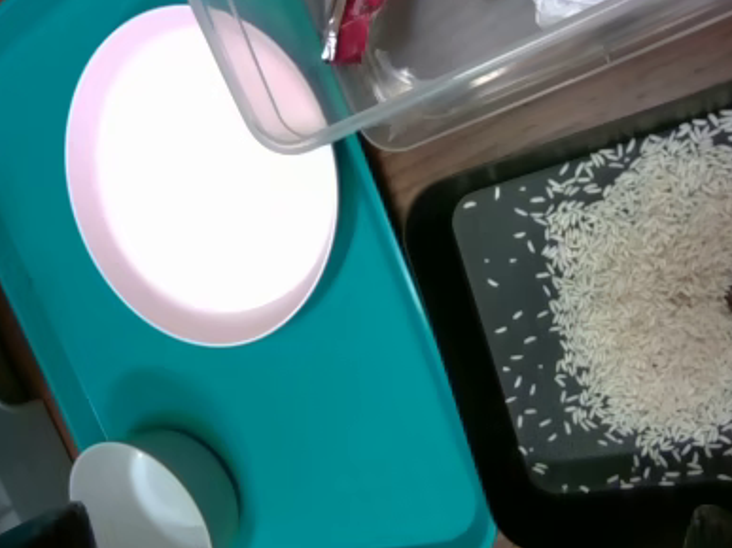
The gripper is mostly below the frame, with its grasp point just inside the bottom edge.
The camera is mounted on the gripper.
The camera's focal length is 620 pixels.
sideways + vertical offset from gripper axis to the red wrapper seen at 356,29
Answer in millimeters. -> left 14, up 73
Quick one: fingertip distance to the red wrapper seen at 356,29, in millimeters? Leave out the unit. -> 227
